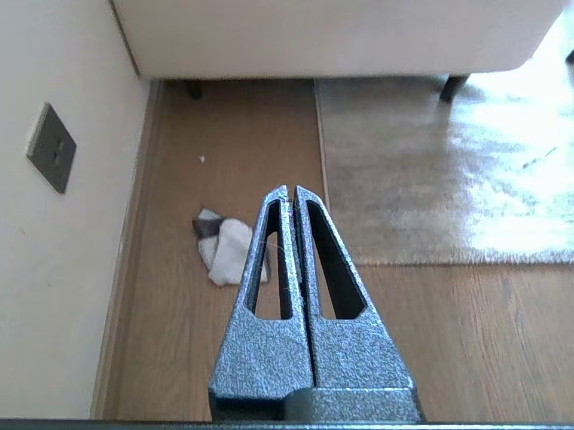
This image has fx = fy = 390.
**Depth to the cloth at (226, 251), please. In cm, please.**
75.4cm.

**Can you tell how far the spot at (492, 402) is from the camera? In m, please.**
0.696m.

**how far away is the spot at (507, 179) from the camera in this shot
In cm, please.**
92.0cm.

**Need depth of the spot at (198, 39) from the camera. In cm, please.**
75.2cm.

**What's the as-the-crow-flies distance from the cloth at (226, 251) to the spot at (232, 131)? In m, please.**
0.342m.

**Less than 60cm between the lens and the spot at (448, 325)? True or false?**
False.

